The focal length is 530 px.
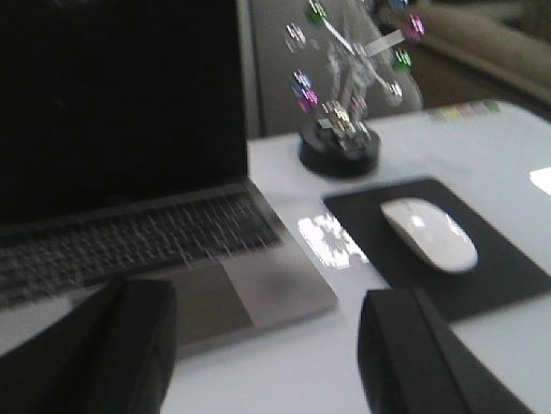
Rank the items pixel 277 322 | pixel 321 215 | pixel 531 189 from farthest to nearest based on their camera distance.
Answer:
pixel 531 189, pixel 321 215, pixel 277 322

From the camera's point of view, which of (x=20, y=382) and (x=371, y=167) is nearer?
(x=20, y=382)

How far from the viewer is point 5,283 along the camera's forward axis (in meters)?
0.465

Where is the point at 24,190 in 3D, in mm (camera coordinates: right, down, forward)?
(-248, -16, 523)

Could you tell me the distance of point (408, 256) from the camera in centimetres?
54.0

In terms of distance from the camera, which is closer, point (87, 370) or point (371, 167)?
point (87, 370)

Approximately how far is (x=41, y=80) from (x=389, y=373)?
0.487 meters

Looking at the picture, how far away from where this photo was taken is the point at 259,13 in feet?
2.877

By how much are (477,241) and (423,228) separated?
0.239 ft

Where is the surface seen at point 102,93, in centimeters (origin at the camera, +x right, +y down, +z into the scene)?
(-17.0, -11.2, 51.7)

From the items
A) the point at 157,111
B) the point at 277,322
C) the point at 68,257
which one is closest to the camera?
the point at 277,322

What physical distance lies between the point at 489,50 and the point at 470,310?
3.590 ft

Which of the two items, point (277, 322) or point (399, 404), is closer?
point (399, 404)

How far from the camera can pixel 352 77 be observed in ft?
2.015

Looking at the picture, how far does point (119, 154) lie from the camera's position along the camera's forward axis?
1.800ft

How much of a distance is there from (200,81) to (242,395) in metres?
0.318

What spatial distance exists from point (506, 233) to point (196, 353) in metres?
0.369

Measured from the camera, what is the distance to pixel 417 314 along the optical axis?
10.3 centimetres

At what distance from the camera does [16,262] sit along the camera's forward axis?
1.594 feet

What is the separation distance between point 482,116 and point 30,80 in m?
0.656

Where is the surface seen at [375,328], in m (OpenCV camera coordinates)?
(0.019, 0.023, 0.101)

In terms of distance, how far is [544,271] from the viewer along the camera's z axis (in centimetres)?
53.6

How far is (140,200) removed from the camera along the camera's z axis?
22.65 inches
